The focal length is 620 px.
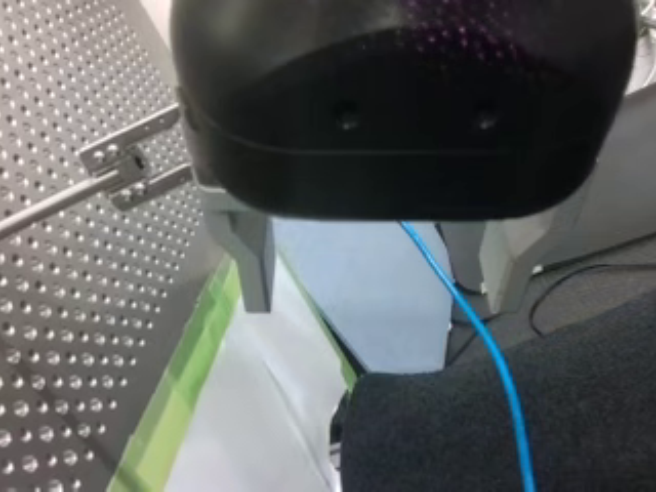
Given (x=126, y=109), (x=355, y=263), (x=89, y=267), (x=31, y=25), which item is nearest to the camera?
(x=89, y=267)

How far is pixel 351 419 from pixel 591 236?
0.646m

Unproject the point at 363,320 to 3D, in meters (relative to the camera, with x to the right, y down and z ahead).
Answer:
(0.055, 0.115, 0.954)

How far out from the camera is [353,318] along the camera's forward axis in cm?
93.3

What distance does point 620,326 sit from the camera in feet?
2.541

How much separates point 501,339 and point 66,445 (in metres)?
0.908

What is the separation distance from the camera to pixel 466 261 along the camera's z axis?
4.250ft

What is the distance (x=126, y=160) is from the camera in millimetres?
265

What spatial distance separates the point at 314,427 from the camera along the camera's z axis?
0.729 metres

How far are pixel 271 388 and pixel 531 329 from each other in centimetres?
64.2

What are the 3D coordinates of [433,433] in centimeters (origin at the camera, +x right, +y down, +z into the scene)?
(12.9, 22.9, 75.1)

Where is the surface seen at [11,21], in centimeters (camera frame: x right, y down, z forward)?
(-21.9, -15.5, 44.1)

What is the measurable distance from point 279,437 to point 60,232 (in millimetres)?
309

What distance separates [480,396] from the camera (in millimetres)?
769

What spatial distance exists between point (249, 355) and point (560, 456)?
35.8cm

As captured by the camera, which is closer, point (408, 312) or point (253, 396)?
point (253, 396)

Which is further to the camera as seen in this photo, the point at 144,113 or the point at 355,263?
the point at 355,263

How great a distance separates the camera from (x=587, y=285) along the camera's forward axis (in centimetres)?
113.3

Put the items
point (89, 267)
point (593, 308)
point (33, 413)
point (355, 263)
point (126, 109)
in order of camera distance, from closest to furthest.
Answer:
1. point (33, 413)
2. point (89, 267)
3. point (126, 109)
4. point (355, 263)
5. point (593, 308)

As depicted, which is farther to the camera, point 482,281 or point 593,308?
point 482,281

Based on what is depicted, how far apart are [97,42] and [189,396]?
315 mm

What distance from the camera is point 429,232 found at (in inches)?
51.21

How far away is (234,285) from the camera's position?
61.8 centimetres
